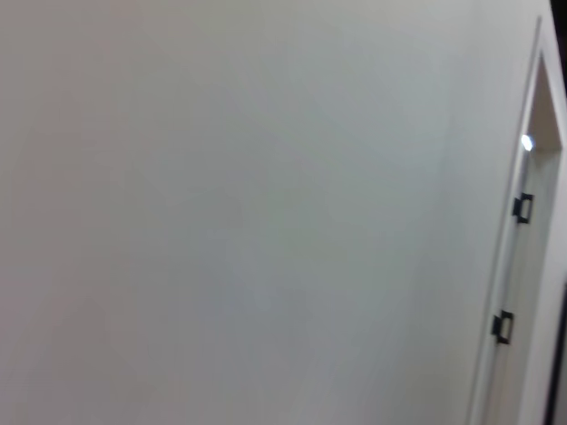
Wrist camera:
[INFO] distance the spot at pixel (x=264, y=62) to the spot at pixel (x=404, y=20) (meters): 0.229
[INFO] distance the spot at pixel (x=461, y=248) to the spot at pixel (x=394, y=15) (meters): 0.344
[INFO] which nearer the spot at pixel (x=394, y=15) or the spot at pixel (x=264, y=62): spot at pixel (x=264, y=62)
[INFO] the spot at pixel (x=461, y=248) depth (meters): 0.741
